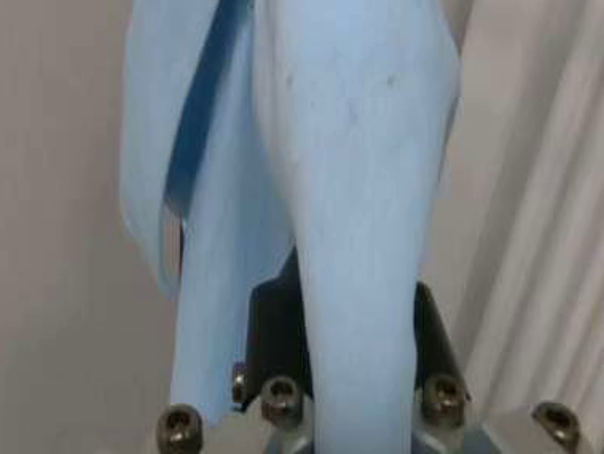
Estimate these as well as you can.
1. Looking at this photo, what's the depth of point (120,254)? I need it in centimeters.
The camera is 43.3 centimeters from point (120,254).
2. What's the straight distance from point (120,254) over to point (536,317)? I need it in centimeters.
Estimated: 49.2 centimeters.
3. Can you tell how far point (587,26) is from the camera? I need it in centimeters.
About 55.4 centimeters from the camera.
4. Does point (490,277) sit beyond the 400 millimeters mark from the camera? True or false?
true
